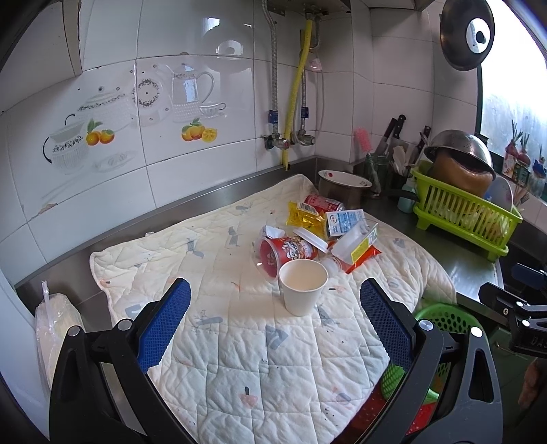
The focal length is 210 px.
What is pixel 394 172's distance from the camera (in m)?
0.721

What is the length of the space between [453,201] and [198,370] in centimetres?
72.1

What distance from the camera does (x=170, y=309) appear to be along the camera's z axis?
86 mm

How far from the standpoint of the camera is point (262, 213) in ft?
2.088

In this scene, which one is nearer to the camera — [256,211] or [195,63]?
[195,63]

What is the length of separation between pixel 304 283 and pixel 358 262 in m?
0.162

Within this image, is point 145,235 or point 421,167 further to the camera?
point 421,167

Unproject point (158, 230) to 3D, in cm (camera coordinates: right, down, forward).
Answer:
(-27.6, 2.3, 44.2)

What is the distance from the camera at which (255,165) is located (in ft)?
2.075

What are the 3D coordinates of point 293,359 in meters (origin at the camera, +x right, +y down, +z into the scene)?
(0.026, 0.206, 0.264)

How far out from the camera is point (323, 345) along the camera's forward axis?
28.2 centimetres

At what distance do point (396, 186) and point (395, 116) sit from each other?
31.5 centimetres

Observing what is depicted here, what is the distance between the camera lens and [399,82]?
2.066 ft

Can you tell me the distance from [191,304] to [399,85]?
1.039 m

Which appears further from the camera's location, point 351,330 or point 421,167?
point 421,167

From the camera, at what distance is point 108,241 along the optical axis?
35.0 cm

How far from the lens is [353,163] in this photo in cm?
75.3
